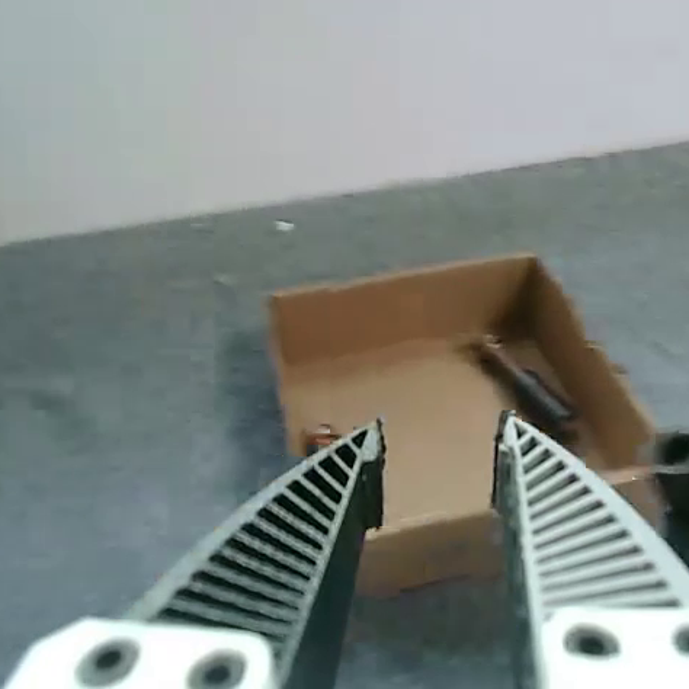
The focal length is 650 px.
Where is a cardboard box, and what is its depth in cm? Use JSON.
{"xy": [369, 348], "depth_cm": 38.1}
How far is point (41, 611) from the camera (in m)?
0.278
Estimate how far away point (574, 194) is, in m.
0.498
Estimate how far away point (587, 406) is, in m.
0.342
